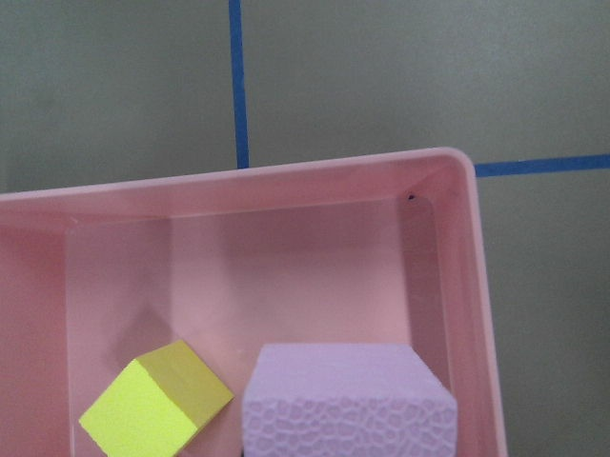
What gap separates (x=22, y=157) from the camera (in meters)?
0.387

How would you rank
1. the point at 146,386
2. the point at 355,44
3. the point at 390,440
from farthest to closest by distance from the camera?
the point at 355,44 → the point at 146,386 → the point at 390,440

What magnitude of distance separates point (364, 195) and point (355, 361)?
19.9 cm

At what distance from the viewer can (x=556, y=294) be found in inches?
11.82

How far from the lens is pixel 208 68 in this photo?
35.8 cm

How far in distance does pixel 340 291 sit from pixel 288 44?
19.8cm

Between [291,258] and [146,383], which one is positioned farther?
[291,258]

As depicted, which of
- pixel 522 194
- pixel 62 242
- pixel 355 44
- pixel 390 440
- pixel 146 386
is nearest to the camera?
pixel 390 440

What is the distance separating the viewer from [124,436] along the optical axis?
280mm

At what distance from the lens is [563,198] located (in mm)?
303

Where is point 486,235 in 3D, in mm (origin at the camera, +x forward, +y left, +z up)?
(311, -128, -6)

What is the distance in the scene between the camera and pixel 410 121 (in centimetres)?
32.5

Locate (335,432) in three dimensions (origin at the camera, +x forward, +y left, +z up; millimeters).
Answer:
(104, -7, -49)

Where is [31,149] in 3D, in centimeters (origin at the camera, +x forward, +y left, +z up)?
(38.5, 24.0, 6.8)

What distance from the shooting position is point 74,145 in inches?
14.87

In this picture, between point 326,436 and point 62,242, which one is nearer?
point 326,436

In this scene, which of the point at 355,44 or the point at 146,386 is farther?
the point at 355,44

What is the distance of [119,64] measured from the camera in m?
0.374

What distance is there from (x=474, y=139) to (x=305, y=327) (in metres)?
0.184

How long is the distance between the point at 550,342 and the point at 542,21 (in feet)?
0.742

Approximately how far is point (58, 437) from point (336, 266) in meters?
0.262

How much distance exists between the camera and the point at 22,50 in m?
0.394

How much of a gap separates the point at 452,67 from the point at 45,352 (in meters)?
0.382
